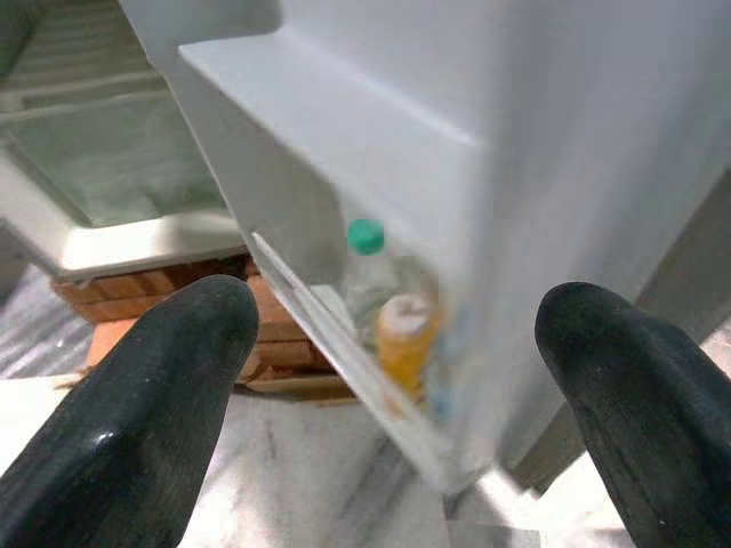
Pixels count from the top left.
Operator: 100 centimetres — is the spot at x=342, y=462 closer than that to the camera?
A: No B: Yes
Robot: B
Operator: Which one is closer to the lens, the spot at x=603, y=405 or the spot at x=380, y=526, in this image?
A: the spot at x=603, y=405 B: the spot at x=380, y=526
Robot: A
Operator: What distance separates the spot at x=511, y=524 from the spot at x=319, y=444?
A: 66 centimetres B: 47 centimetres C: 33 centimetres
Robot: C
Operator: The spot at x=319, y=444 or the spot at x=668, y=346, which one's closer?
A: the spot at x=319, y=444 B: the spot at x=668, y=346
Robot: B
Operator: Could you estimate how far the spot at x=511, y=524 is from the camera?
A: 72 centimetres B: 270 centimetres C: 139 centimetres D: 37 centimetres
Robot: A
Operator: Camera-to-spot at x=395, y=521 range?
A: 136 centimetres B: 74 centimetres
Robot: B
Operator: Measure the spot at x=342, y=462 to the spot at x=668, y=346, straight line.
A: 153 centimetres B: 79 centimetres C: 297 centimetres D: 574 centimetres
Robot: B
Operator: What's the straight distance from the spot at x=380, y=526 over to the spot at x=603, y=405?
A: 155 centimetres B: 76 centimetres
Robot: B
